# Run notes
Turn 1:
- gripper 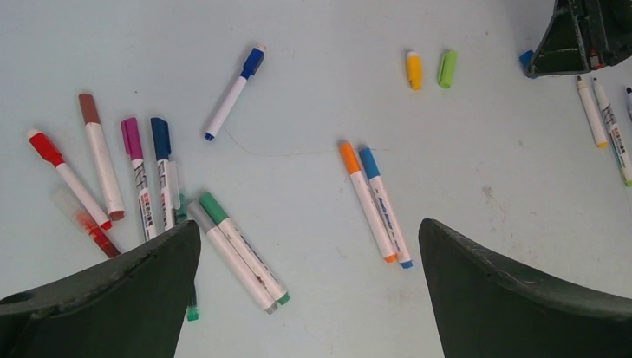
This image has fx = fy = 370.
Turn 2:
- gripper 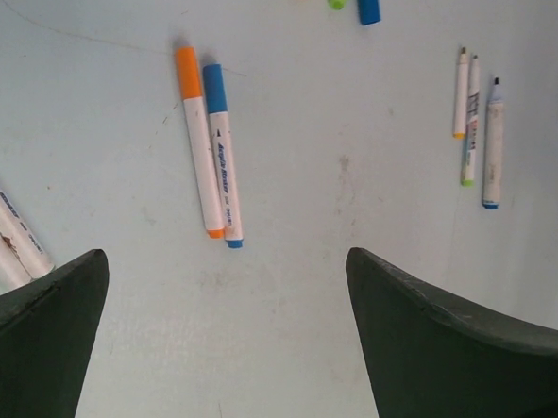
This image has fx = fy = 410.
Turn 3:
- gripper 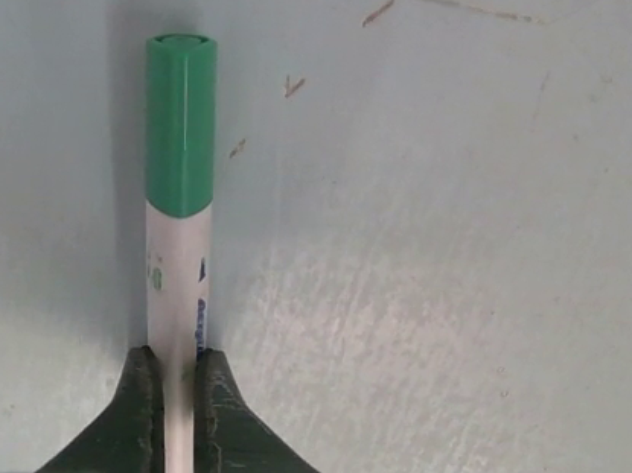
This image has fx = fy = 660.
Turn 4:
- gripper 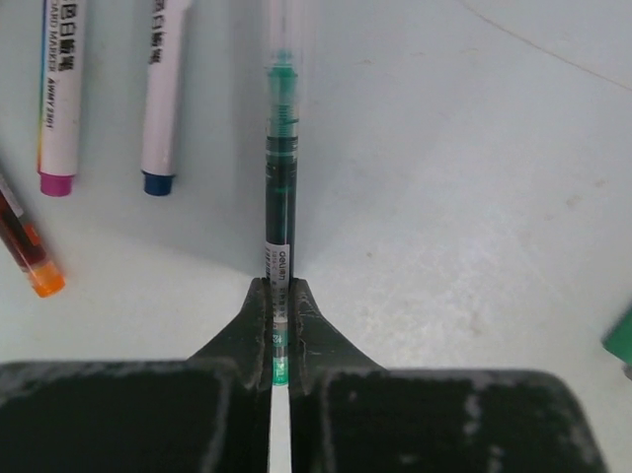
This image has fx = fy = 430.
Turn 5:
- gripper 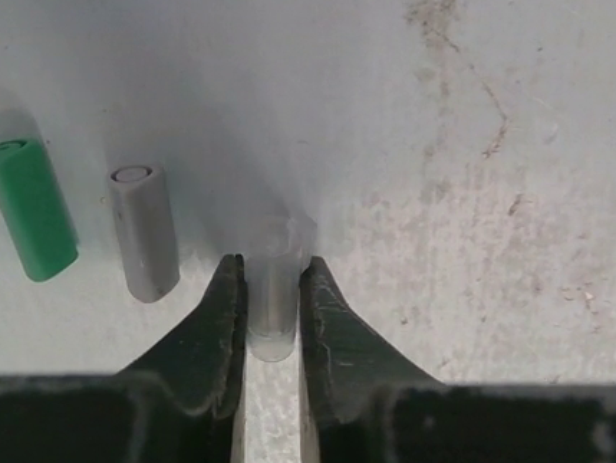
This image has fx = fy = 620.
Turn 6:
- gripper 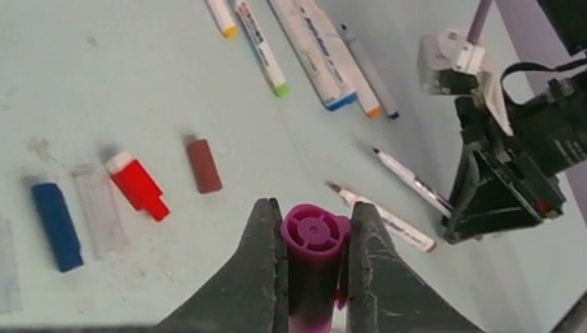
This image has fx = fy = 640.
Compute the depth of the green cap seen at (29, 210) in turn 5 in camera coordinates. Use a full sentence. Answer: The green cap seen at (29, 210) in turn 5 appears at a camera distance of 5.2 in.
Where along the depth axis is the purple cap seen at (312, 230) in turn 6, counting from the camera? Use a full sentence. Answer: The purple cap seen at (312, 230) in turn 6 lies at roughly 4.8 in from the camera.
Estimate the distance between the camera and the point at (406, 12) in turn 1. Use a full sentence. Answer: The photo places the point at (406, 12) in turn 1 at a depth of 16.6 in.
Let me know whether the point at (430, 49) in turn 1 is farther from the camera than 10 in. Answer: yes
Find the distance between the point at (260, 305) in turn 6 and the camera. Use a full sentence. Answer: The distance from the camera to the point at (260, 305) in turn 6 is 3.4 in.
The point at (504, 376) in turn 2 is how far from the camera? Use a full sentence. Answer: In camera coordinates, the point at (504, 376) in turn 2 has a depth of 2.7 in.
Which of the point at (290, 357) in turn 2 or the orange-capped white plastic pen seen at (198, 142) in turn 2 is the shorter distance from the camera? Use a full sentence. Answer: Looking at the point at (290, 357) in turn 2 and the orange-capped white plastic pen seen at (198, 142) in turn 2, what sits nearer the lens is the orange-capped white plastic pen seen at (198, 142) in turn 2.
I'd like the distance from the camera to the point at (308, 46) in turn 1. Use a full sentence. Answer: Judging by eye, the point at (308, 46) in turn 1 is 15.5 in from the camera.
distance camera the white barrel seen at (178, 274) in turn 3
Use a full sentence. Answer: The white barrel seen at (178, 274) in turn 3 has a depth from the camera of 4.9 in.
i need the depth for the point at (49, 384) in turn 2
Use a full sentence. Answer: Relative to the camera, the point at (49, 384) in turn 2 sits at a depth of 3.7 in.
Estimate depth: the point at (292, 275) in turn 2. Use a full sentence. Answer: Measured from the camera, the point at (292, 275) in turn 2 is 12.7 in away.
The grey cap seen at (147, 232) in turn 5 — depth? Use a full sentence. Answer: The z-distance from the camera to the grey cap seen at (147, 232) in turn 5 is 5.5 in.
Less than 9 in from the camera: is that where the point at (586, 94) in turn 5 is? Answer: yes
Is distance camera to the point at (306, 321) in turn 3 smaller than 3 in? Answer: no
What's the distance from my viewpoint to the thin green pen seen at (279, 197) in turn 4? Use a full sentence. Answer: The distance between the camera and the thin green pen seen at (279, 197) in turn 4 comes out to 5.1 in.
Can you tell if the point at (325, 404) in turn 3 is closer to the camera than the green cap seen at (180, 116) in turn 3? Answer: no
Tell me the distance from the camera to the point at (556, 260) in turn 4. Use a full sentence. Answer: The point at (556, 260) in turn 4 sits 6.9 in from the camera.
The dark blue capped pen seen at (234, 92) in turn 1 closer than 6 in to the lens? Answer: no
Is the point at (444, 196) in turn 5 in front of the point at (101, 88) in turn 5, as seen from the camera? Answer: no
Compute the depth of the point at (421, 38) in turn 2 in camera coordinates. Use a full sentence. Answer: From the lens, the point at (421, 38) in turn 2 is about 15.1 in away.
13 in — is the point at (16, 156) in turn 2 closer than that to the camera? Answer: yes
